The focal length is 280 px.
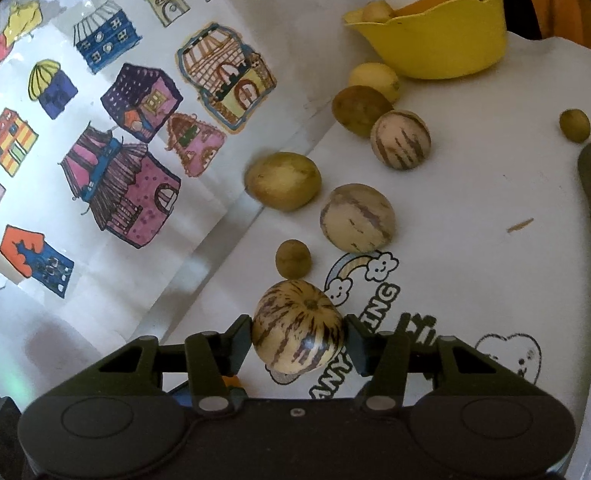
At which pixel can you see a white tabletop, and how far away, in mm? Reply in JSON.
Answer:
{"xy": [466, 204], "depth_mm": 164}

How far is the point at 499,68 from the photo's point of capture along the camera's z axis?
0.695 ft

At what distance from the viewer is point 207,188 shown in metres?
0.251

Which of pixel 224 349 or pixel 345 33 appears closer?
pixel 224 349

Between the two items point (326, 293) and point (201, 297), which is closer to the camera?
point (326, 293)

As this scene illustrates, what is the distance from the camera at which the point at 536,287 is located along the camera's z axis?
10.8cm

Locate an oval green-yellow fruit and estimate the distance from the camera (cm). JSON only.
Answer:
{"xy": [282, 181], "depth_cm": 23.3}

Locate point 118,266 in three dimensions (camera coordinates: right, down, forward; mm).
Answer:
(-158, 22, 218)

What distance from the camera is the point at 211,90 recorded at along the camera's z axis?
0.225 m

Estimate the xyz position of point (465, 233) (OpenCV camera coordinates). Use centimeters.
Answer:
(10.5, -0.5, 15.4)

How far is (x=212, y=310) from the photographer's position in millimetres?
249

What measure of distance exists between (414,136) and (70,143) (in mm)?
270

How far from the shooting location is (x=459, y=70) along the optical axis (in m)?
0.223

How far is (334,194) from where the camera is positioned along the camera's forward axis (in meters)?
0.184

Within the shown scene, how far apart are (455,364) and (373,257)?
4.86 inches

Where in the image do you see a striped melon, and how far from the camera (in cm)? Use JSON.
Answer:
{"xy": [297, 332], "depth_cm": 11.8}

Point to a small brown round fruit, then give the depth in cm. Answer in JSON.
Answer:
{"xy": [293, 258], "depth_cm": 20.3}

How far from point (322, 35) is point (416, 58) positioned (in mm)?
116

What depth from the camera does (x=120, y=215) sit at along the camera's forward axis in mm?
210

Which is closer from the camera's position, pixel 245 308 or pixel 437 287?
pixel 437 287

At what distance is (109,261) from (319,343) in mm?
201
